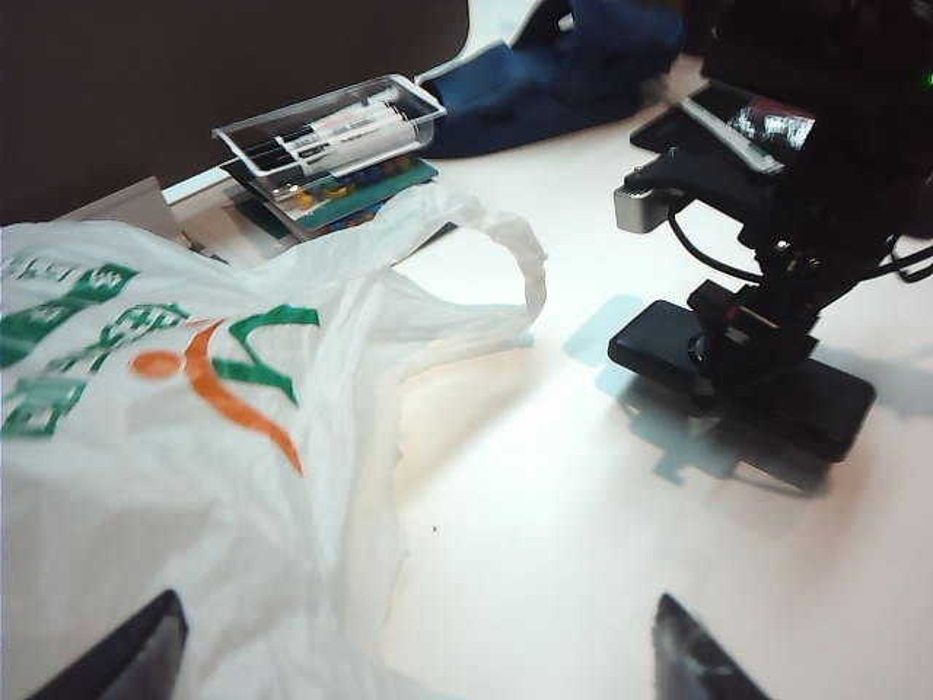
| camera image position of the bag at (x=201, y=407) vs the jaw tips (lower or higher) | higher |
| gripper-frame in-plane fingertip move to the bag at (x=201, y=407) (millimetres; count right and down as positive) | (-96, 60) |
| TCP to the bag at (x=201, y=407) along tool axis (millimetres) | 143 |
